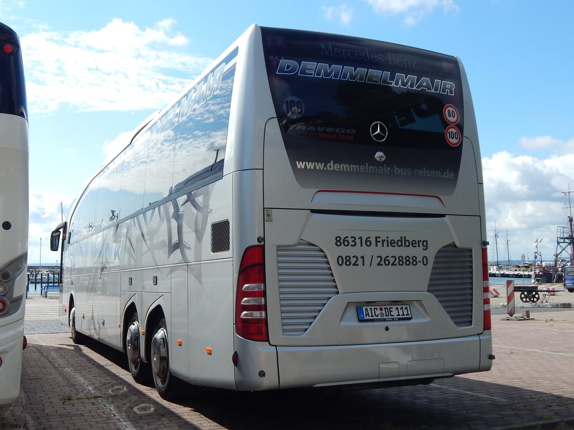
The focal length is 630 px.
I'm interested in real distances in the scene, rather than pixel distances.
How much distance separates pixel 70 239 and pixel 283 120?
11544 mm

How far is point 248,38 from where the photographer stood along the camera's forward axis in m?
6.02

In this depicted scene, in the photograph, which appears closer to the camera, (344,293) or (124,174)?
(344,293)

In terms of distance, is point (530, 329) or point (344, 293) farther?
point (530, 329)

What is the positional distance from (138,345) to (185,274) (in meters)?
2.54

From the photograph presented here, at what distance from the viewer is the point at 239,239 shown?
5.66 m

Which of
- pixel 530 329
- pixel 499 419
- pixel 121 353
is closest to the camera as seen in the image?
pixel 499 419

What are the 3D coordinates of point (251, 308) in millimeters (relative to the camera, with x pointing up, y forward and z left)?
(-834, 5555, 312)

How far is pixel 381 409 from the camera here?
7441mm

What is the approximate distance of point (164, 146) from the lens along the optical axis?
8328mm

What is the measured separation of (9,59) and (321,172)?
316 centimetres

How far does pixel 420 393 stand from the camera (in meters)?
8.48

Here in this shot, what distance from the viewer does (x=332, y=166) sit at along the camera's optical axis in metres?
6.02

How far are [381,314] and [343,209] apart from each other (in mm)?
1091

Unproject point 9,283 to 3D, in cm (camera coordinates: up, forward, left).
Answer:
(-61, 562, 250)

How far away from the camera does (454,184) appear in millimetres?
6738

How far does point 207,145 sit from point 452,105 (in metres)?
2.73

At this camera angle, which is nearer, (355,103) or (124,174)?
(355,103)

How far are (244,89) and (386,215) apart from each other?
6.16 ft

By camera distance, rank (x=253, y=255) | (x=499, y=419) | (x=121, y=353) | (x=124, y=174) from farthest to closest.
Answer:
(x=121, y=353), (x=124, y=174), (x=499, y=419), (x=253, y=255)

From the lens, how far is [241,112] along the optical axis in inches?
229

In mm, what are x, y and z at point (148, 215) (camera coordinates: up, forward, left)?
(-3, 8617, 1914)

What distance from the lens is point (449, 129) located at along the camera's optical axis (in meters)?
6.84
